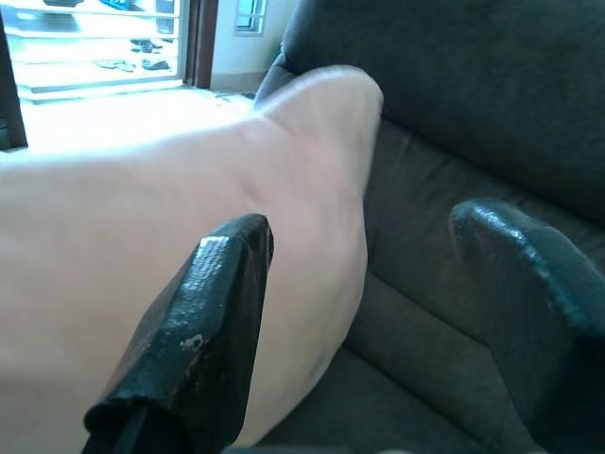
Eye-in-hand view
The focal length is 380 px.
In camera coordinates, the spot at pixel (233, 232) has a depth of 7.9 cm.
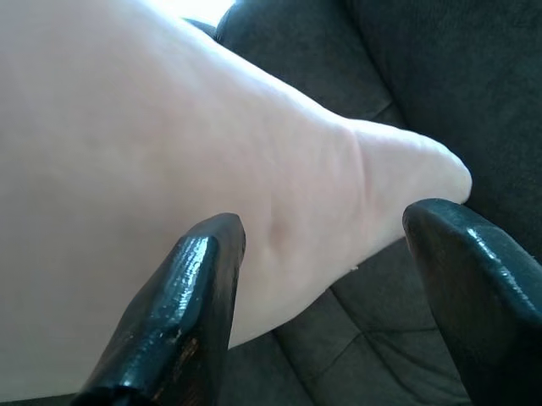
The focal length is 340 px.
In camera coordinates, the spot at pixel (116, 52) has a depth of 9.9 cm.
